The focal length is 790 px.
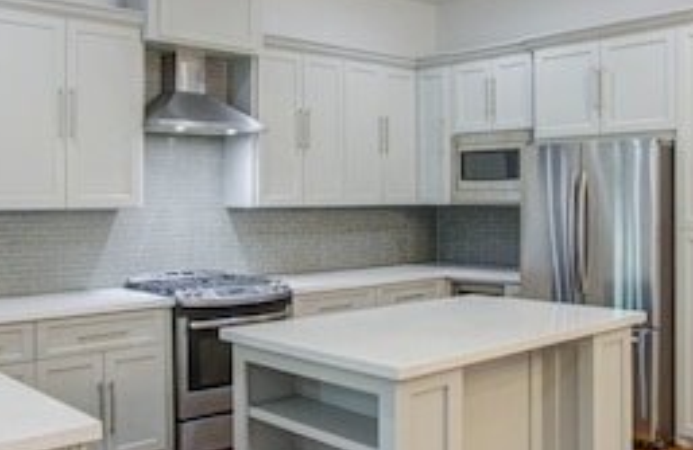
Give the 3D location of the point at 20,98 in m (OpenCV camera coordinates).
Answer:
(-1.57, -0.61, 3.75)

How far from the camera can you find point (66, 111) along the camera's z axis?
3884 millimetres

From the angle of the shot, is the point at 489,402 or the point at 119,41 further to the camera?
the point at 119,41

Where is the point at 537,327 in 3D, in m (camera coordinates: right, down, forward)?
(0.72, 0.38, 3.02)

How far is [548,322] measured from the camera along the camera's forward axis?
3141mm

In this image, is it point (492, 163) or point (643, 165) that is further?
point (492, 163)

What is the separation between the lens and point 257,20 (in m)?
4.58

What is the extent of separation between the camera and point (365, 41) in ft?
18.8

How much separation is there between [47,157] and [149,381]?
121 centimetres

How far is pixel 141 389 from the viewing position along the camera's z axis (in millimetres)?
3901

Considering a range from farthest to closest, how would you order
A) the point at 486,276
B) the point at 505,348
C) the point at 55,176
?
the point at 486,276, the point at 55,176, the point at 505,348

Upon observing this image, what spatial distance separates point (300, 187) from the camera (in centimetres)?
501

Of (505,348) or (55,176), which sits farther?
(55,176)

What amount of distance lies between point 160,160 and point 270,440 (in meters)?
2.16

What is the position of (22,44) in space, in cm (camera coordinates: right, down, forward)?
(-156, -87, 375)

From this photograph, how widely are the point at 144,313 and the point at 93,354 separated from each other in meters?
0.32

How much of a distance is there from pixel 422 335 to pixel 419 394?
15.5 inches

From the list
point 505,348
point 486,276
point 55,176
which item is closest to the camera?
point 505,348

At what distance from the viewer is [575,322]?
315 cm

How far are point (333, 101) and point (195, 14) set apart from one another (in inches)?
48.1

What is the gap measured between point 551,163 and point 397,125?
4.42ft

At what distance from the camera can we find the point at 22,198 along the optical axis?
3.78 metres

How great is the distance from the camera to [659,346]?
14.1ft
